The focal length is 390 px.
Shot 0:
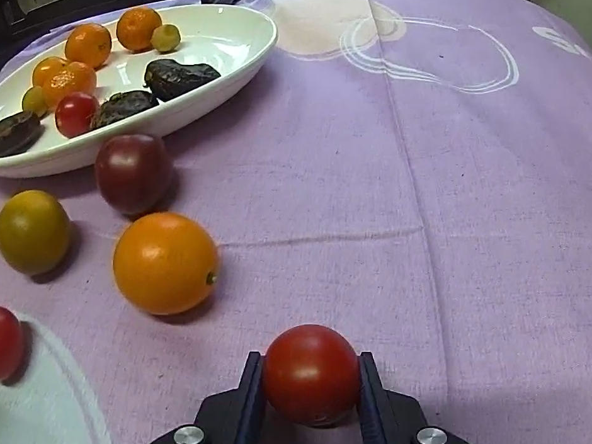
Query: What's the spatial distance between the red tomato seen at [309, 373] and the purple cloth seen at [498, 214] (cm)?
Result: About 12.1 cm.
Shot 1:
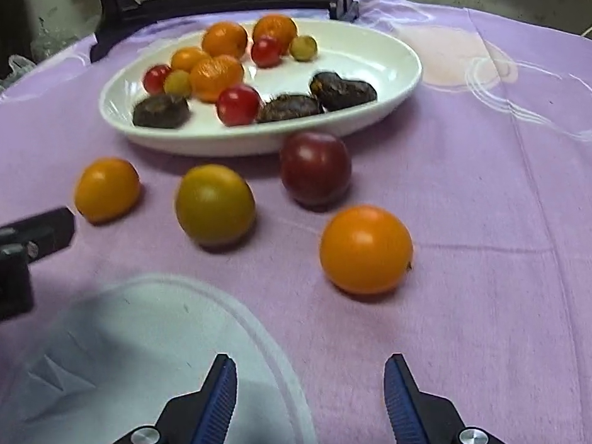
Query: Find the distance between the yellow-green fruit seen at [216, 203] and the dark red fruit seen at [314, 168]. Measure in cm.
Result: About 5.1 cm.
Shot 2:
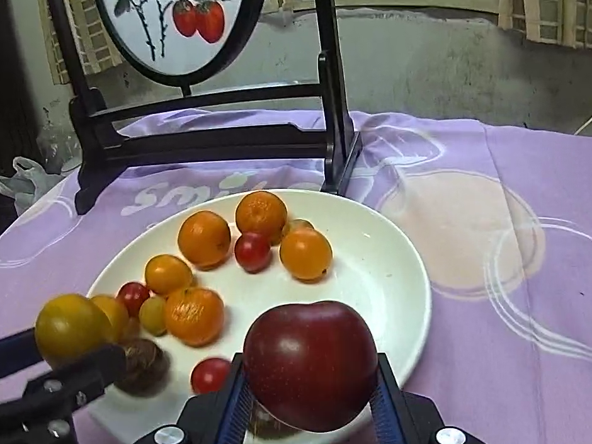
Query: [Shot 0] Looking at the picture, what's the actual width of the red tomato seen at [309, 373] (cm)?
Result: About 2.8 cm.
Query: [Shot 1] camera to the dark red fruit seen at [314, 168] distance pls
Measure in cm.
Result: About 18.6 cm.
